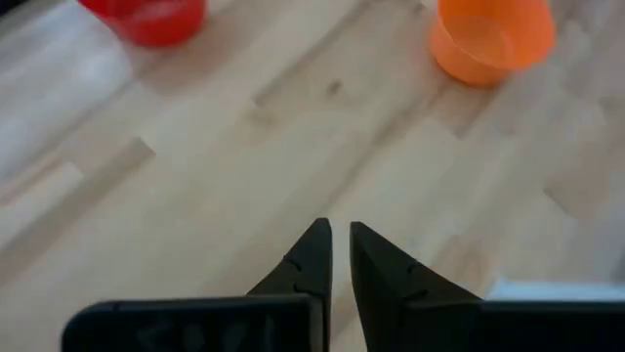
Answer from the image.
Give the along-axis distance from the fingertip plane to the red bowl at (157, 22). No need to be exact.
Counting only the direction the gripper points, the red bowl at (157, 22) is ahead of the jaw tips by 211 mm.
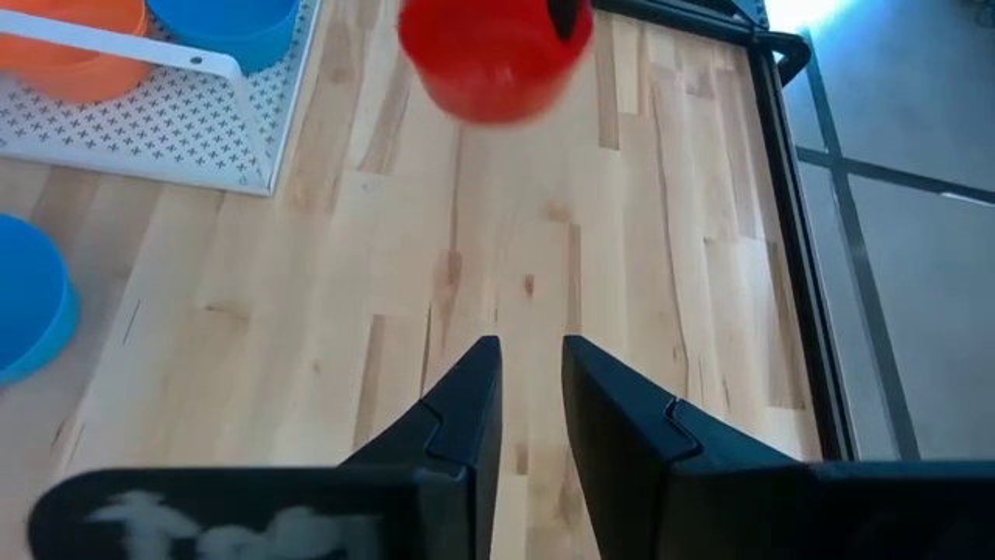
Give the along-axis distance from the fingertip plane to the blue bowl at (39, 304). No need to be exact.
Counting only the direction the gripper points, the blue bowl at (39, 304) is ahead of the jaw tips by 211 mm.
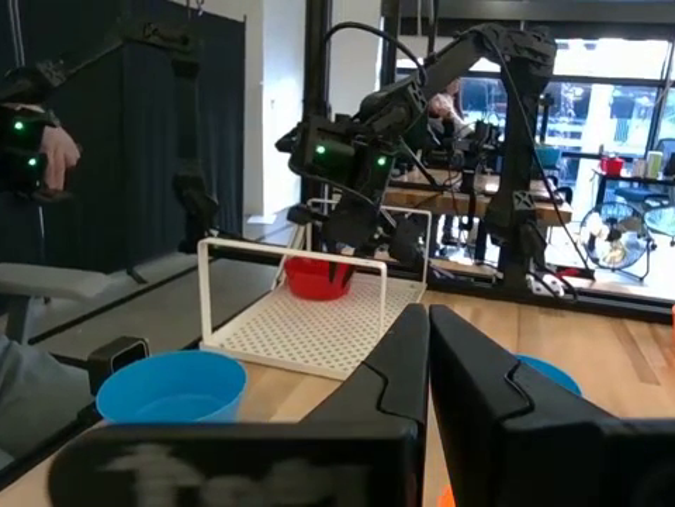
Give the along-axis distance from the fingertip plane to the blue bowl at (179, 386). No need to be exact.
Counting only the direction the gripper points, the blue bowl at (179, 386) is ahead of the jaw tips by 270 mm.
